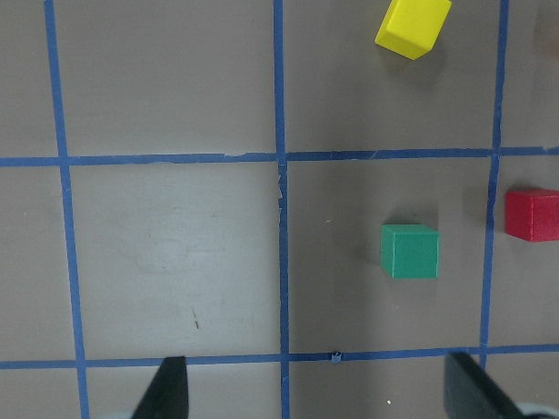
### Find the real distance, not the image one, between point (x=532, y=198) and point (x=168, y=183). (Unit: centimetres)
38.8

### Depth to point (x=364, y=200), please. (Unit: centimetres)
47.8

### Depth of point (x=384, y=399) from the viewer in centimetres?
51.5

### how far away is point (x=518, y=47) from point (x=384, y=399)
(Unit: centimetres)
43.5

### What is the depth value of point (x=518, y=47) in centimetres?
45.7

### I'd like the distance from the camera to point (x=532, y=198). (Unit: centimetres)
43.5

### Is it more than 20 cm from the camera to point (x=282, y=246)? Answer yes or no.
Yes

